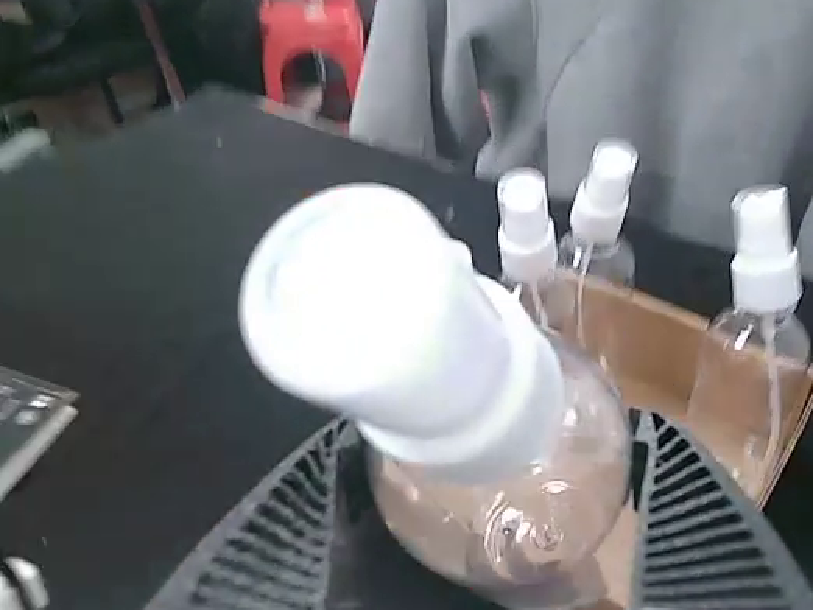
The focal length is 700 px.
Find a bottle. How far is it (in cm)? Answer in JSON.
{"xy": [753, 366], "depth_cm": 28.4}
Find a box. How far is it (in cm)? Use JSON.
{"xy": [656, 335], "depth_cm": 36.9}
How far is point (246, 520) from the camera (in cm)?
9.8
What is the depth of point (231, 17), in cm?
127.5
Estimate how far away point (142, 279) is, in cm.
45.4
